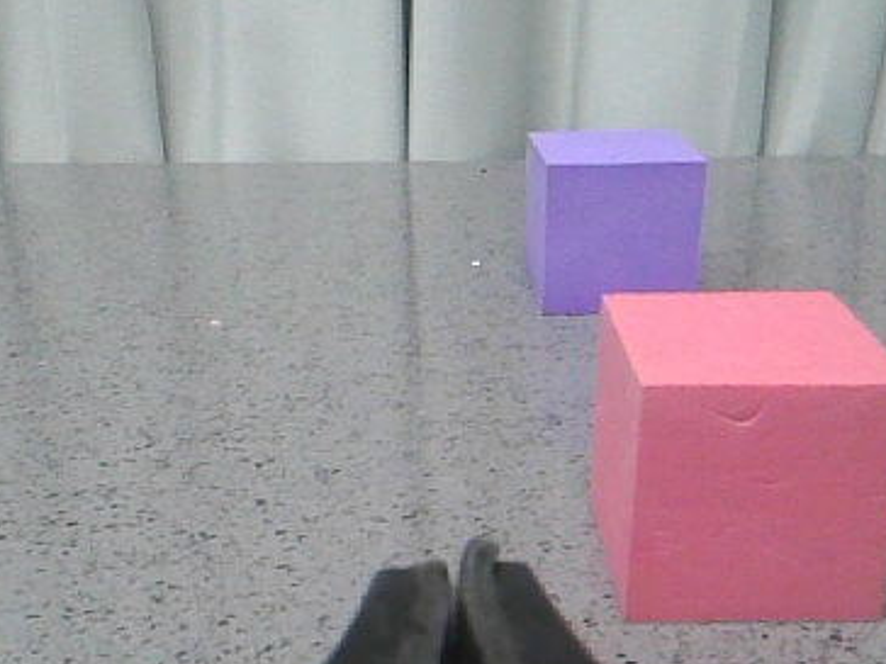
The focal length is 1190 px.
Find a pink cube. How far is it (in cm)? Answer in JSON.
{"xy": [753, 409], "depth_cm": 25.2}
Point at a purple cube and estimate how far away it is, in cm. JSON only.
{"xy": [612, 220], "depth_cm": 44.9}
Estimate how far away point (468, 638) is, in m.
0.106
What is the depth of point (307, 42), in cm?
69.1
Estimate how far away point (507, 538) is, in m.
0.308
